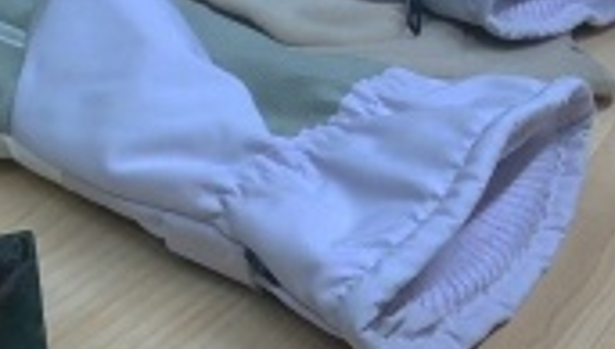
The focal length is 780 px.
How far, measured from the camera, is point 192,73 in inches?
8.63

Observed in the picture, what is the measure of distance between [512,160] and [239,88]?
77mm

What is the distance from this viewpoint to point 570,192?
0.20m

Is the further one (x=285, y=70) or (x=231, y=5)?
(x=231, y=5)

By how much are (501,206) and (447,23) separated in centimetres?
16.3

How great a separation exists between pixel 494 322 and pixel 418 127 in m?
0.05

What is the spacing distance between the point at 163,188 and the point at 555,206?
0.328 feet

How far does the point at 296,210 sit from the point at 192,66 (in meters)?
0.07

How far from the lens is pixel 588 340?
7.25 inches

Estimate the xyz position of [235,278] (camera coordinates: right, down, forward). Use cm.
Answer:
(-1.8, 2.6, 19.6)

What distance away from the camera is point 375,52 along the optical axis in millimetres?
311

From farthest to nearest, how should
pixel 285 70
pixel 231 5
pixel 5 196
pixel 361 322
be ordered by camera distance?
pixel 231 5, pixel 285 70, pixel 5 196, pixel 361 322

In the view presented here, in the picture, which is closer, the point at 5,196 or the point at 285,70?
the point at 5,196

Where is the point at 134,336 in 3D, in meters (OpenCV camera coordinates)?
(-0.041, 0.039, 0.186)

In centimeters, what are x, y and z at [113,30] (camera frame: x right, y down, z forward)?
(-5.5, -4.0, 22.9)

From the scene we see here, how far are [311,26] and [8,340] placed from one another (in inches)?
9.93

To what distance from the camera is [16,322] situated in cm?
8.2

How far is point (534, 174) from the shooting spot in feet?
0.64

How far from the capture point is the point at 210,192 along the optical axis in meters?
0.19

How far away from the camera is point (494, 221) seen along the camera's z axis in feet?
0.61

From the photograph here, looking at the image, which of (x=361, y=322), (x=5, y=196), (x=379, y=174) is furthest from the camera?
(x=5, y=196)

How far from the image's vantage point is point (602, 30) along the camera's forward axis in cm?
35.3

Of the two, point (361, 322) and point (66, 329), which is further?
point (66, 329)
